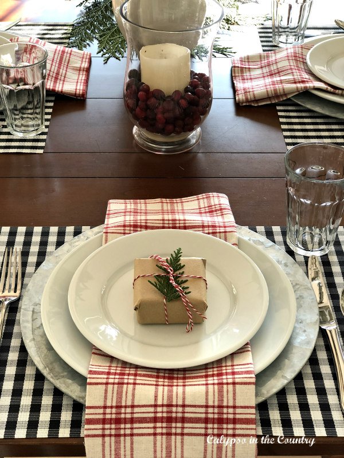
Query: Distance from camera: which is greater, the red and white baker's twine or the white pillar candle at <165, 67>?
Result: The white pillar candle sits farther back.
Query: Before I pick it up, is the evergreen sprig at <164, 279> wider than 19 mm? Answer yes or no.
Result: Yes
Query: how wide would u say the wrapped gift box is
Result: 79 mm, roughly.
